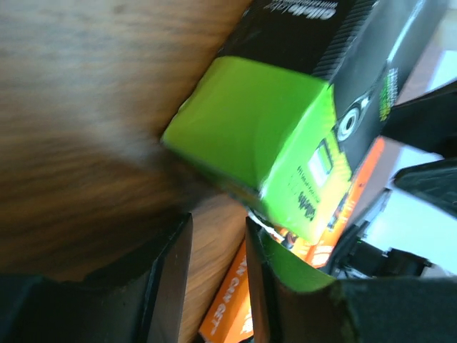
Operator: What lateral offset separates the orange pack at pixel <227, 321> from the gripper's fingertips? [cm]
Robot: right: 0.4
Operator: From this vantage point, how far off is the orange pack at pixel <227, 321>? [cm]
Robot: 20.1
